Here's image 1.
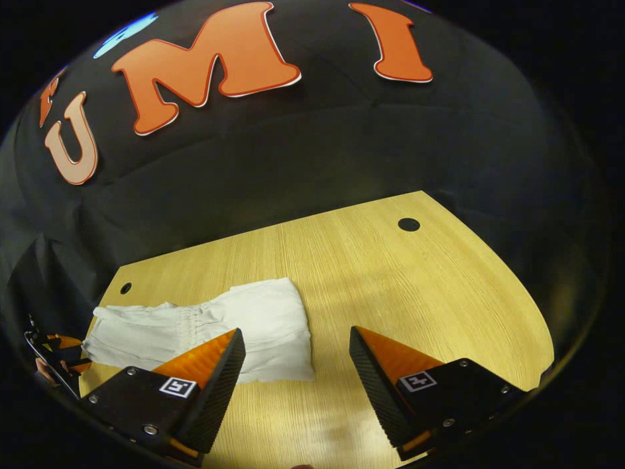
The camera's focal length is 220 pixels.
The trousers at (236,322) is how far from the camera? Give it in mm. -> 314 millimetres
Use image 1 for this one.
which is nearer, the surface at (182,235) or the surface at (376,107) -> the surface at (376,107)
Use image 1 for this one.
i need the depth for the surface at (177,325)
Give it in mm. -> 342 millimetres
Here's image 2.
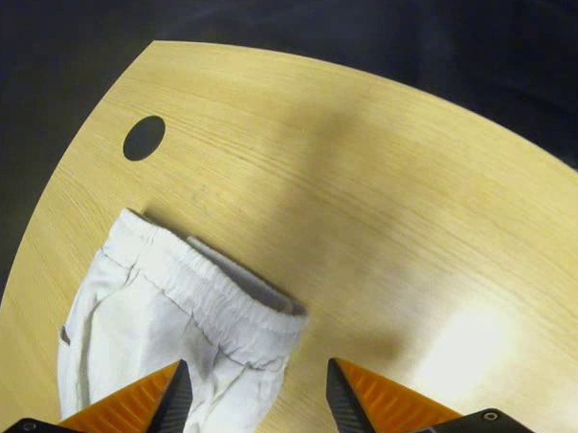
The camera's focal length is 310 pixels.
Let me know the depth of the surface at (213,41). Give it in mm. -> 369 millimetres
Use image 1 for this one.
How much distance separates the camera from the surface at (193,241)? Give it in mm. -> 545 millimetres
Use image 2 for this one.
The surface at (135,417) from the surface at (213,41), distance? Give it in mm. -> 477 millimetres
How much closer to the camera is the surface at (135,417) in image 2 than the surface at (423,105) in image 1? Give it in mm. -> 278 millimetres
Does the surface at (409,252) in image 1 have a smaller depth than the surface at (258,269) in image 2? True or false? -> false
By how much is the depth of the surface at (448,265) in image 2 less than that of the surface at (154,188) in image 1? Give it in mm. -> 222 millimetres
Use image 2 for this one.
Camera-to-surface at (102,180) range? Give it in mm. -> 270 millimetres
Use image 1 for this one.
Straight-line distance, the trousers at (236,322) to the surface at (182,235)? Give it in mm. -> 357 millimetres
